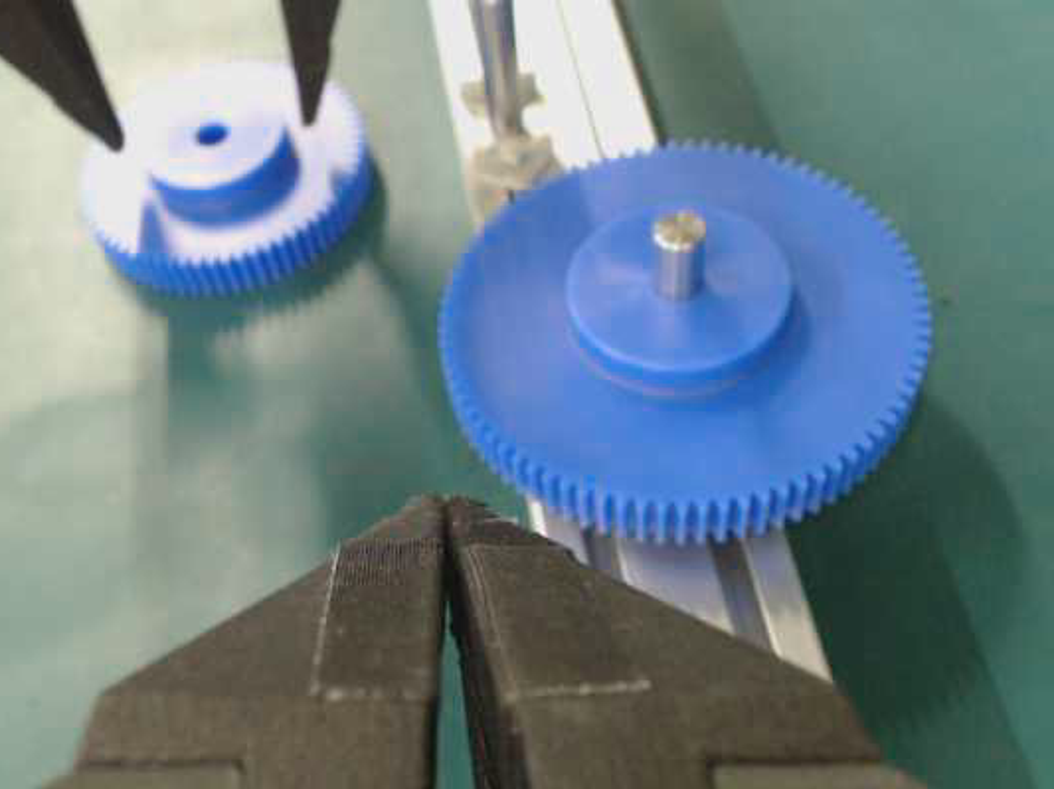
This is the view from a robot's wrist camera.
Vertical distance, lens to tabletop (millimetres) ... 302
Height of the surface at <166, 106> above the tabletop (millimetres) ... 17
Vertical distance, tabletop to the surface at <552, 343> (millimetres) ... 51
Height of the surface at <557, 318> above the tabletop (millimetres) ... 51
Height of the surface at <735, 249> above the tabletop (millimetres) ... 60
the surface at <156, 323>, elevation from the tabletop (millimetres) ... 0
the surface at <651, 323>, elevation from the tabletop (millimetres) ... 61
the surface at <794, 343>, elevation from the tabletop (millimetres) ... 52
